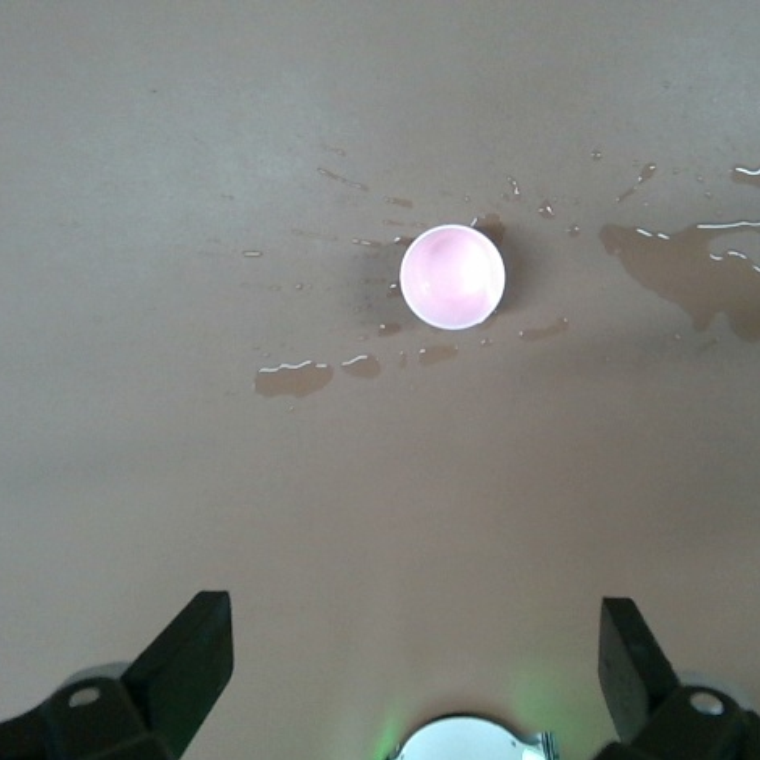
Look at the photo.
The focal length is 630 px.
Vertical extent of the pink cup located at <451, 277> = 7.3cm.
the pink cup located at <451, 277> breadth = 7.9cm.
